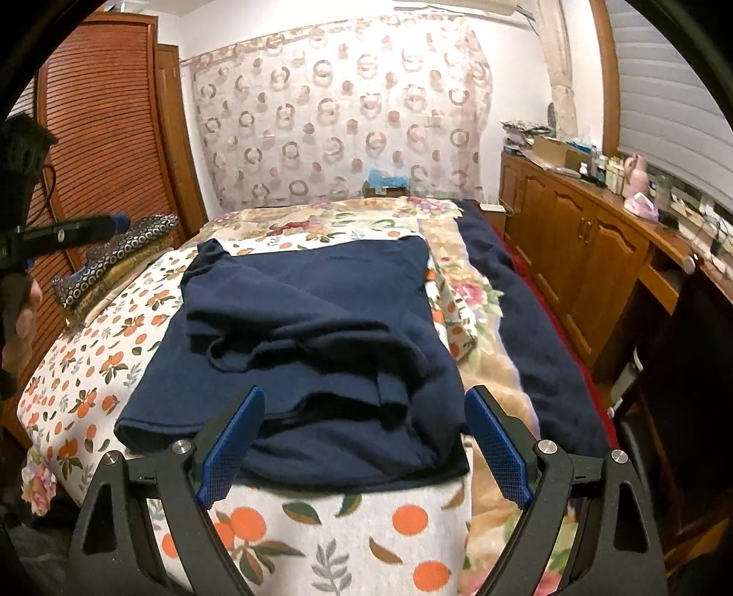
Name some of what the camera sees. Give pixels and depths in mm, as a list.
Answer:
- dark blue sheet [517,316]: 598 mm

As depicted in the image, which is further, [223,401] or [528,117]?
[528,117]

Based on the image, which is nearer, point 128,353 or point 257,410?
point 257,410

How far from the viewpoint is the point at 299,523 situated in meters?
0.13

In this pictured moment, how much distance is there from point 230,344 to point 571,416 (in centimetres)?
52.4

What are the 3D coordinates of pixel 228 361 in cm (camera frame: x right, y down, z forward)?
(-11.2, 4.1, 21.2)

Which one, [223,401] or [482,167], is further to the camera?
[482,167]

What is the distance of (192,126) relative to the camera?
1512 millimetres

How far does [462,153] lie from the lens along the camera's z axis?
5.287 feet

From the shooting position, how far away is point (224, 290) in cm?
24.6

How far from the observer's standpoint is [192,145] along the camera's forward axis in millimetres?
1594

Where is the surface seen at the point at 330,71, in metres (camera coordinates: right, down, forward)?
(-0.227, -1.575, 1.343)

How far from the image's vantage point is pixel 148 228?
41.1cm

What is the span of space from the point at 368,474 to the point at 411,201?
128.5 cm

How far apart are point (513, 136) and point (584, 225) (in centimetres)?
92.0

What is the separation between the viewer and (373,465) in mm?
149

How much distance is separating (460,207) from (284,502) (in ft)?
4.31

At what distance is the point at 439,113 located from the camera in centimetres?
146.5
